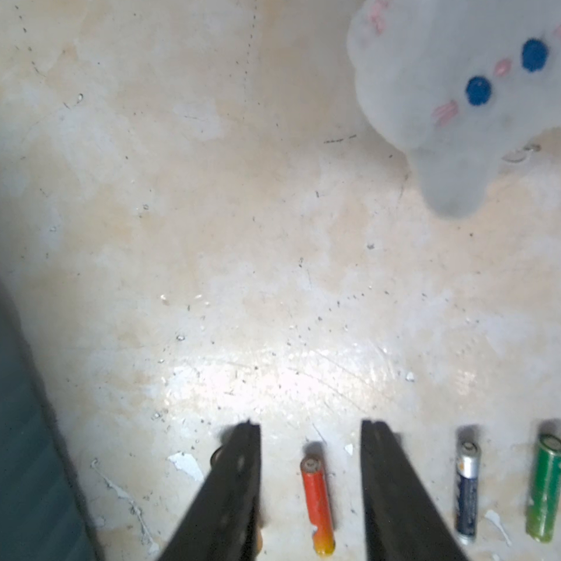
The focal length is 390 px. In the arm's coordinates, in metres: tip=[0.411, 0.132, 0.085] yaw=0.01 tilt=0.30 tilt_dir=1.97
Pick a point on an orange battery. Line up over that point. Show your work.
Orange battery: at (316, 496)
Where the gripper would land: (323, 320)
Offset right in the image: about -0.002 m
Offset up in the image: about -0.075 m
Image right, in the arm's axes = (cos(yaw), sin(yaw)) = (cos(0.01), sin(0.01)) = (1.000, 0.010)
Image up, in the arm's axes = (-sin(yaw), cos(yaw)) = (-0.010, 1.000)
Move = offset right * image right + offset up * image up = -0.002 * (1.000, 0.010) + (-0.075) * (-0.010, 1.000) = (-0.001, -0.075) m
Target = tip + move = (0.411, 0.132) + (-0.001, -0.075) = (0.410, 0.057) m
Distance to move = sqrt((-0.001)^2 + (-0.075)^2) = 0.075 m
Already lined up (within 0.02 m)? 0.075 >= 0.02, so no
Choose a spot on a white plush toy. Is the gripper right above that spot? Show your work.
White plush toy: at (491, 50)
Where the gripper would land: (323, 320)
Offset right in the image: about 0.044 m
Offset up in the image: about 0.090 m
Image right, in the arm's axes = (cos(yaw), sin(yaw)) = (cos(0.01), sin(0.01)) = (1.000, 0.010)
Image up, in the arm's axes = (-sin(yaw), cos(yaw)) = (-0.010, 1.000)
Move = offset right * image right + offset up * image up = 0.044 * (1.000, 0.010) + 0.090 * (-0.010, 1.000) = (0.043, 0.090) m
Target = tip + move = (0.411, 0.132) + (0.043, 0.090) = (0.454, 0.222) m
Distance to move = sqrt(0.043^2 + 0.090^2) = 0.100 m
Lined up (within 0.02 m)? 0.100 >= 0.02, so no
